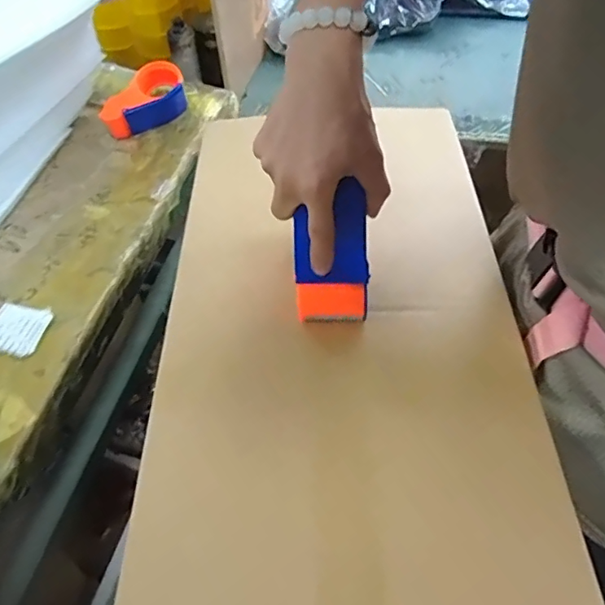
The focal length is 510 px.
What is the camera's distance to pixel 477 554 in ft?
1.37

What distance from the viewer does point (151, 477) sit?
0.46 m

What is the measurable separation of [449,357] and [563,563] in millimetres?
167

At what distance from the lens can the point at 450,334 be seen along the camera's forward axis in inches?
19.01

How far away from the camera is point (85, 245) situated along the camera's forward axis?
705mm

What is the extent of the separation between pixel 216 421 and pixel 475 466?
223 mm

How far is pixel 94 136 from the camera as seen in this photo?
855mm

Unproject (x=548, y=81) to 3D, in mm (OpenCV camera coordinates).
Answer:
(152, -139, 322)

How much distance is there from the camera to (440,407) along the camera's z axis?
473mm

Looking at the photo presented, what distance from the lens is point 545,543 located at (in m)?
0.40

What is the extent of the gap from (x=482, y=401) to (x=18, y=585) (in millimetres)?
563

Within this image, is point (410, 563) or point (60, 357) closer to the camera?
point (410, 563)

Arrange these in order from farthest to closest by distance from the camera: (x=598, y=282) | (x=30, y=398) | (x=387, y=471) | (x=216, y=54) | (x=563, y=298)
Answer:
1. (x=216, y=54)
2. (x=30, y=398)
3. (x=387, y=471)
4. (x=563, y=298)
5. (x=598, y=282)

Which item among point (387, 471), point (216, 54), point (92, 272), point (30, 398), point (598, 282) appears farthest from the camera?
point (216, 54)

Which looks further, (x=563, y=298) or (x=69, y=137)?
(x=69, y=137)

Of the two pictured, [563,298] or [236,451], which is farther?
[236,451]

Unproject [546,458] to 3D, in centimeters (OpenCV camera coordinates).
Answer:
(18.8, 12.0, 43.1)

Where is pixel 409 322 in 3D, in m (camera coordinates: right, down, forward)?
(0.098, 0.016, 0.488)

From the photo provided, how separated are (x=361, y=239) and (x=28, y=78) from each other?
0.56 meters

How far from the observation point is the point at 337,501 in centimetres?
46.2

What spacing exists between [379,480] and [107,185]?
0.60 metres

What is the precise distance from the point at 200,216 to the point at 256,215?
62mm

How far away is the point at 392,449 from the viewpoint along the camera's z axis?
1.542 feet
